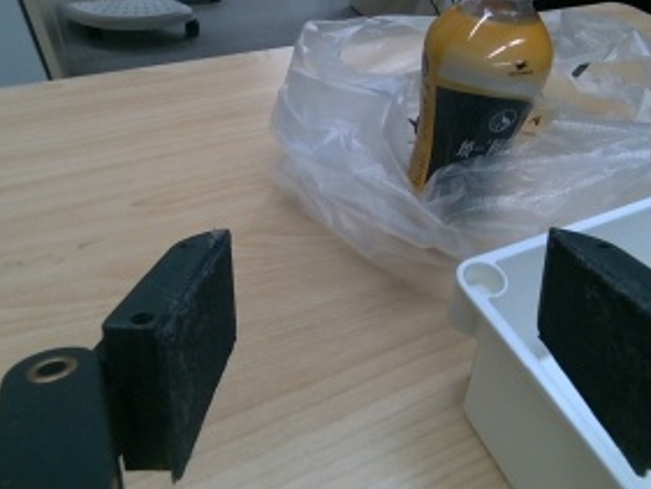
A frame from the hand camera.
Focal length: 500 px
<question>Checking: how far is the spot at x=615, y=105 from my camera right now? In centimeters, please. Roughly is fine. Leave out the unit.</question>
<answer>36</answer>
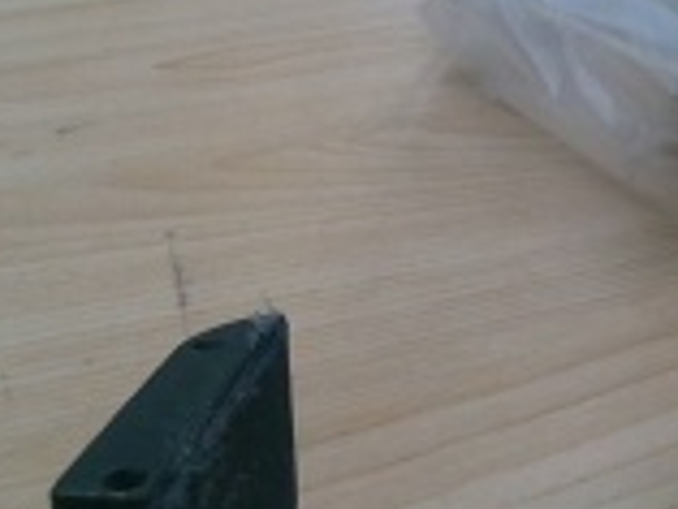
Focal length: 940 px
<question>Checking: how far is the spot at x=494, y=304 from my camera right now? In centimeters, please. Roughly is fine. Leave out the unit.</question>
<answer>24</answer>
